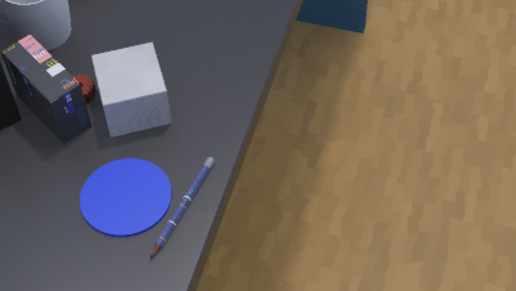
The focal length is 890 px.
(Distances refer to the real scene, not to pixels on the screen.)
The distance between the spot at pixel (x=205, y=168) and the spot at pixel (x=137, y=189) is 8 centimeters.
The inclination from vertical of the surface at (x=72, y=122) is 0 degrees.
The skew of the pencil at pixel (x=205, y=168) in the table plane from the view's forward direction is 27 degrees.
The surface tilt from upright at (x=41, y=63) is 90 degrees.
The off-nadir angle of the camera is 37 degrees.
